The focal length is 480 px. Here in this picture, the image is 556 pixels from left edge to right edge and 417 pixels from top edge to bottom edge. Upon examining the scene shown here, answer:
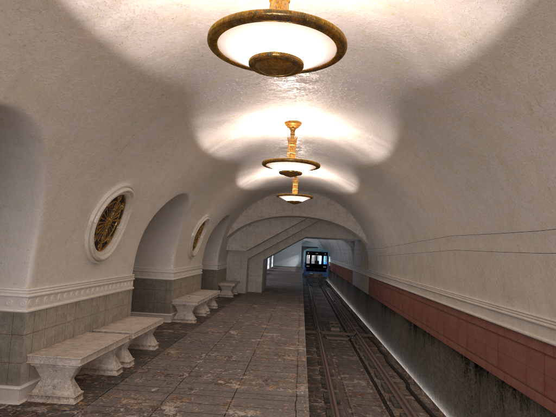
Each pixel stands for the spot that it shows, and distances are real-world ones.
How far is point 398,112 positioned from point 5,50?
178 inches

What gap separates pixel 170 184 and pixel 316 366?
6153 millimetres

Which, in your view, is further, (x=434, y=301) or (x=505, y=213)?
(x=434, y=301)

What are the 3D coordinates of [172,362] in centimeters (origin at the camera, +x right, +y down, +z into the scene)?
(-160, 235, 733)

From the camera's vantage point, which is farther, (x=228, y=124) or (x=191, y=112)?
(x=228, y=124)

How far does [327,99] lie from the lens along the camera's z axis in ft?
22.6

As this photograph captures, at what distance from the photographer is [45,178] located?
5.02m

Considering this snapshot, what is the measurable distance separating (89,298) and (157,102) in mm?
3002

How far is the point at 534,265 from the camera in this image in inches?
208

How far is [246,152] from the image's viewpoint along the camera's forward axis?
10.1 m

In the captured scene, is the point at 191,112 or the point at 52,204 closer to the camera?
the point at 52,204

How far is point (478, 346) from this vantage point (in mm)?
6991

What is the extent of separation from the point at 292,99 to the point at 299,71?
3.60 meters

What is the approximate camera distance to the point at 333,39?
3.26 metres

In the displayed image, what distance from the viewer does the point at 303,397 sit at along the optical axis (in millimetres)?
5930

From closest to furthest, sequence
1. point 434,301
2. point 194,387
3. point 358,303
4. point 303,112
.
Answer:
point 194,387
point 303,112
point 434,301
point 358,303

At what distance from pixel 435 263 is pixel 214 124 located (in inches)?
194

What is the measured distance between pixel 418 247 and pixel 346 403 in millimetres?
3514

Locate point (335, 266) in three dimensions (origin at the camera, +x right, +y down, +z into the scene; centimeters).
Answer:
(430, 434, 3576)

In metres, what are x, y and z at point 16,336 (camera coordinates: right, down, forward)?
(-2.84, 1.39, 5.23)

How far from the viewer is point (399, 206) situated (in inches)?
410

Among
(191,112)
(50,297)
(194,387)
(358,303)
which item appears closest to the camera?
(50,297)

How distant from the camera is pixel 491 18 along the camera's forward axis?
11.7 ft
